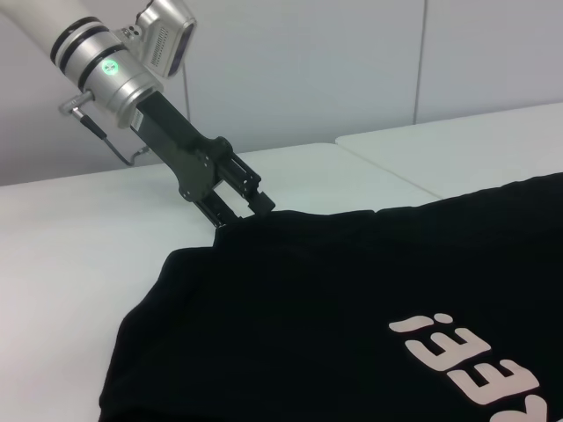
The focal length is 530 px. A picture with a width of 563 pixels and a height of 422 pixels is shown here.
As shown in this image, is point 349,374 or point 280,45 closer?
point 349,374

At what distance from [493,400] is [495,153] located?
0.524m

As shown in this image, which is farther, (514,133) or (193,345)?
(514,133)

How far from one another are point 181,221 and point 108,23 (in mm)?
334

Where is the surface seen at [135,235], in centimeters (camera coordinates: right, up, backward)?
(-15.4, -2.4, -54.7)

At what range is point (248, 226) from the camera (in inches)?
21.22

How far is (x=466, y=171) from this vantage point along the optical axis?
0.708 meters

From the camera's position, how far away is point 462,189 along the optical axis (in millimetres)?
650

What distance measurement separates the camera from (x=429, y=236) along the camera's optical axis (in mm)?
531

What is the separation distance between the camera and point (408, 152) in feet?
2.582

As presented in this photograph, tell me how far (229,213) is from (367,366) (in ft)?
0.803

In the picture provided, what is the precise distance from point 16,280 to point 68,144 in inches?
13.47

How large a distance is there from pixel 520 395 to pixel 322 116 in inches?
24.57

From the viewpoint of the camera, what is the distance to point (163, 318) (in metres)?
0.398

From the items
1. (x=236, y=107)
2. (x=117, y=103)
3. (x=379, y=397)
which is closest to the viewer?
(x=379, y=397)

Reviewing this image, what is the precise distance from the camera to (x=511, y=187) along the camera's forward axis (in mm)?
642

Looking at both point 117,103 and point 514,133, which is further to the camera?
point 514,133

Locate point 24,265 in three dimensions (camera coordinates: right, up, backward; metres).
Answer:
(-0.240, -0.050, -0.493)

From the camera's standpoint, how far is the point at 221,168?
483 mm

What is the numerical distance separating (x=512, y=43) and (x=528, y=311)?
69.0 centimetres

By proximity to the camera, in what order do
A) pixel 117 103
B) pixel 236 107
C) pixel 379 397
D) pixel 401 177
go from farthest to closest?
pixel 236 107, pixel 401 177, pixel 117 103, pixel 379 397

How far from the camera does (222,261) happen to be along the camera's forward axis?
0.475m

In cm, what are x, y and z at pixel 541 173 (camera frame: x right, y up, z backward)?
(33.0, 4.9, -69.7)
